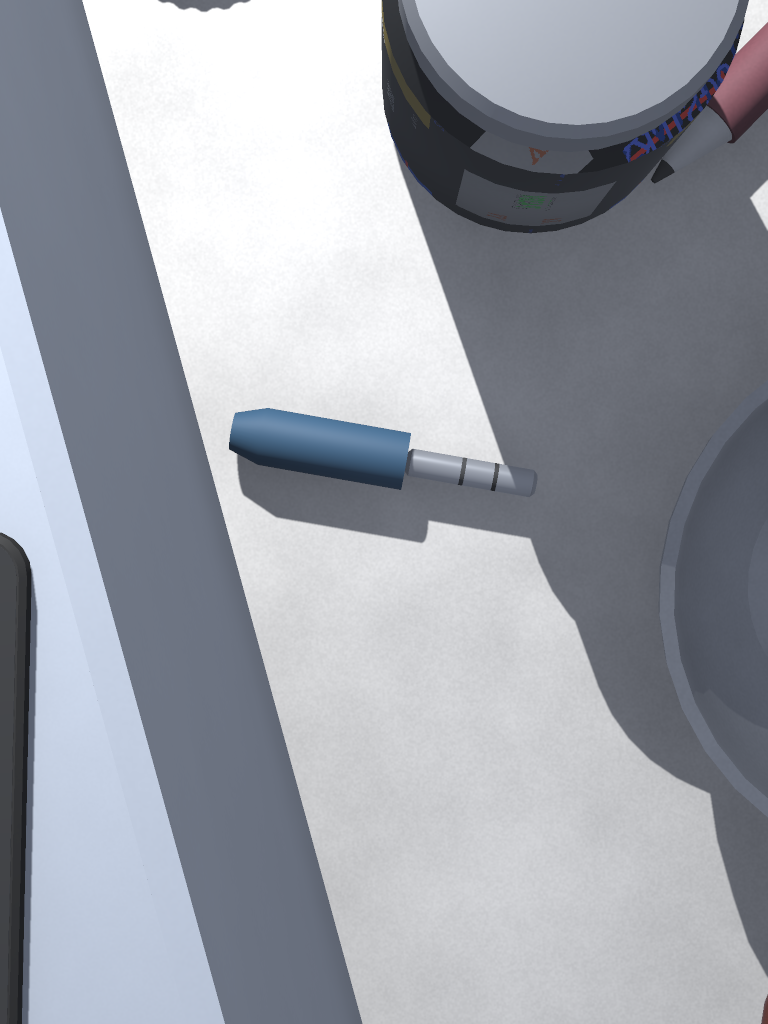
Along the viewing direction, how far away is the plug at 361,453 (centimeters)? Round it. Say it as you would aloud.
Thirty-seven centimetres
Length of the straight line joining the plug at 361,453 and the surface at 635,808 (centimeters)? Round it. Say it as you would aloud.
Ten centimetres
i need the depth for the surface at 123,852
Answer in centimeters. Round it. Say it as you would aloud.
Thirty-eight centimetres
